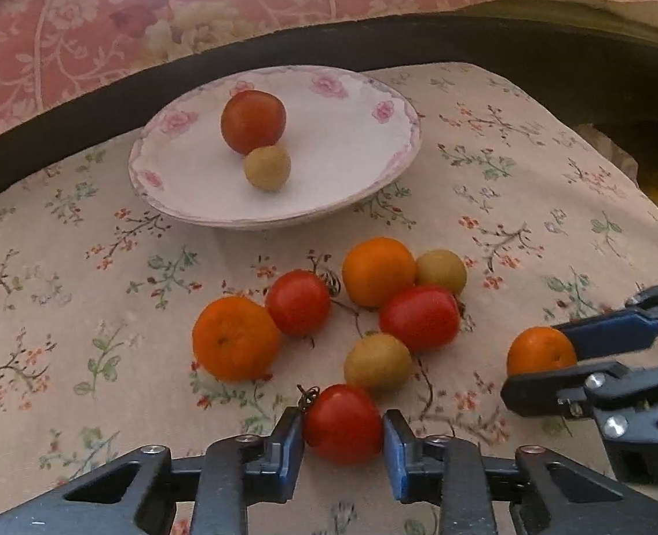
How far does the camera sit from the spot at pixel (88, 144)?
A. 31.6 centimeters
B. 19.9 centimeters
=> A
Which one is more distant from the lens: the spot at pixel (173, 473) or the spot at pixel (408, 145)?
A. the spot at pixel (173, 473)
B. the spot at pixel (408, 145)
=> B
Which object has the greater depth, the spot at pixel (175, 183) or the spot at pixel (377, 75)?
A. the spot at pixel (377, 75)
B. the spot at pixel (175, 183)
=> A
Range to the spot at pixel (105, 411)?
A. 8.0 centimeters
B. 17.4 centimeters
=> B
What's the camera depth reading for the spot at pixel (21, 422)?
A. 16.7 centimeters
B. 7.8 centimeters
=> A
